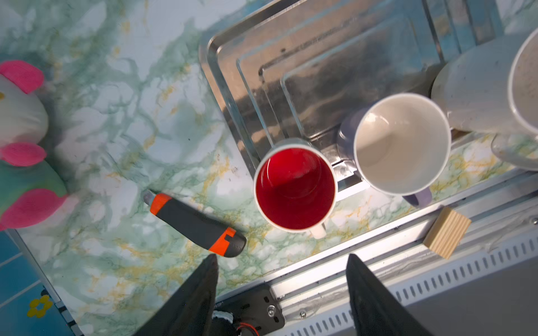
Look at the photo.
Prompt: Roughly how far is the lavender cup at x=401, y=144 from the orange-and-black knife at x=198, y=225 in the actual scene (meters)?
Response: My estimate is 0.286 m.

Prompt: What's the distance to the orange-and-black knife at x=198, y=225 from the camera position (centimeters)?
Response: 26.8 cm.

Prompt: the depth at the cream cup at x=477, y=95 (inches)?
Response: Looks like 7.1 in.

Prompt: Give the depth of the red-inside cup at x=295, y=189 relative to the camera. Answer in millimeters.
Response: It's 268 mm away.

